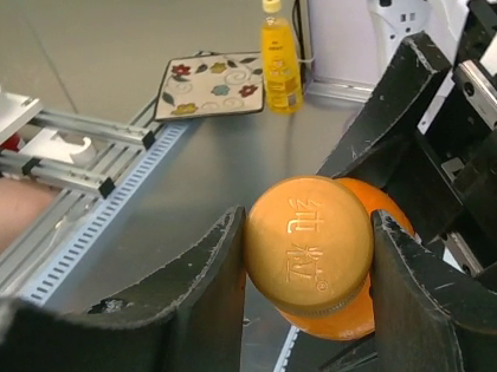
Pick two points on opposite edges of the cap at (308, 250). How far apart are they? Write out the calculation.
Physical span ~ 4.0 cm
Endpoints: (305, 314), (312, 176)
Span in pixels = sqrt((312 - 305)**2 + (314 - 176)**2) = 138 px
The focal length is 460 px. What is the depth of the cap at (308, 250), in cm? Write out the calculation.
Depth = focal length * physical span / span in pixels = 460 * 4.0 / 138 = 13.3 cm
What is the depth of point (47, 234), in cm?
71.5
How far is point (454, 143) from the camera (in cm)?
20.9
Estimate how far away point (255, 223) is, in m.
0.134
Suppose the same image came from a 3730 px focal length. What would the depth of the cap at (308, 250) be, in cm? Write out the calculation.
Depth = focal length * physical span / span in pixels = 3730 * 4.0 / 138 = 108.1 cm
